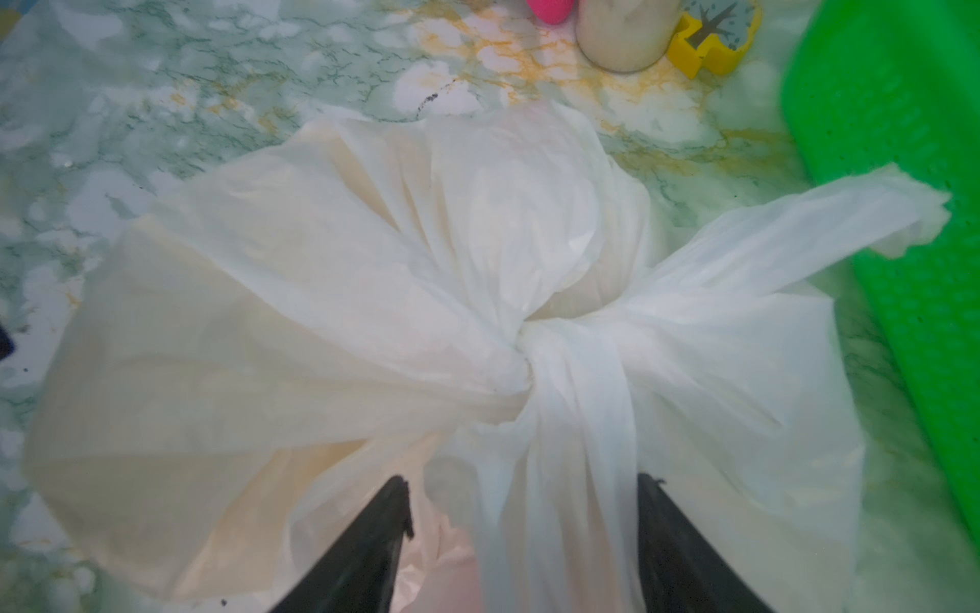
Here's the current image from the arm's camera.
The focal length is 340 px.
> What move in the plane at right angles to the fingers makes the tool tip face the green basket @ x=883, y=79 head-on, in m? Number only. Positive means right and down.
[0.159, -0.102]
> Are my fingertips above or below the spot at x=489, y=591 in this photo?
above
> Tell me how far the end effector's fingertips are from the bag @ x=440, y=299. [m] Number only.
0.055
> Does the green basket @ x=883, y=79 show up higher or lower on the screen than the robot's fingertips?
higher
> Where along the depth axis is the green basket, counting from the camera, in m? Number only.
0.145
